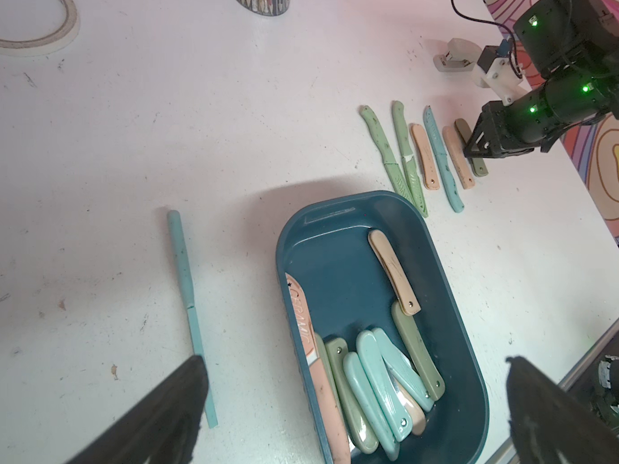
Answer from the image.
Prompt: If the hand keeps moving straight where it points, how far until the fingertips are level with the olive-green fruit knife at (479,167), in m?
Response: 0.388 metres.

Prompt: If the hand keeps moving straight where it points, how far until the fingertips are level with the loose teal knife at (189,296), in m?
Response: 0.137 metres.

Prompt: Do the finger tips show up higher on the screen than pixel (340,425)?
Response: Yes.

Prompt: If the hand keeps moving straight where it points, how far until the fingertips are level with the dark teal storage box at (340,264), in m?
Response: 0.204 metres.

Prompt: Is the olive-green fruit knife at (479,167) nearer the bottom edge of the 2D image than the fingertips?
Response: No.

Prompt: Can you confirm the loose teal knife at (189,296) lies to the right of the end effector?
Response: No.

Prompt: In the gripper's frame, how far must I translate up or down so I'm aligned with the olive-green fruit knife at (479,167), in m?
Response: Down 0.081 metres.

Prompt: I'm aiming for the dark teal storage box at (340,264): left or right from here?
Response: Left.

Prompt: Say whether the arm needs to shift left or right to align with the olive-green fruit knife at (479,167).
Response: Right.

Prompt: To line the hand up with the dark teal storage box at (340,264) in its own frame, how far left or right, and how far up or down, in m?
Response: Left 0.013 metres, then down 0.117 metres.

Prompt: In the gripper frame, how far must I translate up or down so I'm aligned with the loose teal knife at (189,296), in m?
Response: Down 0.098 metres.

